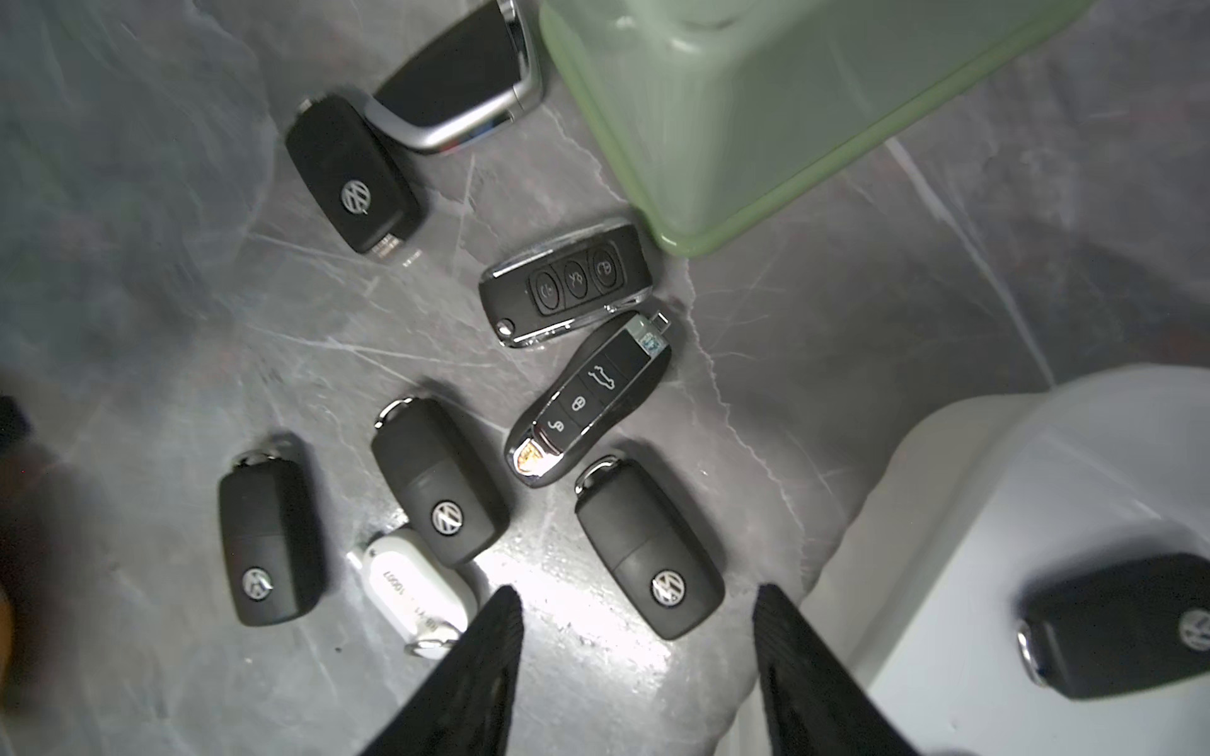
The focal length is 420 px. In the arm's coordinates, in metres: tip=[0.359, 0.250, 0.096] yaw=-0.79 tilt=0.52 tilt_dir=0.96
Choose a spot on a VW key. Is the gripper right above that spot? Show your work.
VW key: at (650, 556)
Where the gripper would land: (641, 519)
Gap right in the image ≈ 0.004 m
Gap up in the image ≈ -0.013 m
Image right, in the arm's axes = (cos(yaw), sin(yaw)) = (cos(-0.79), sin(-0.79)) = (0.704, -0.710)
Image up, in the arm's axes = (-sin(yaw), cos(yaw)) = (0.710, 0.704)
Move = gap right × image right + gap up × image up = 0.004 × (0.704, -0.710) + (-0.013) × (0.710, 0.704) = (-0.006, -0.012) m
New position = tip + move = (0.359, 0.250) + (-0.006, -0.012) = (0.353, 0.238) m
Distance to move = √((-0.006)² + (-0.012)²) = 0.013 m
Lined up (within 0.02 m)? 0.013 < 0.02, so yes
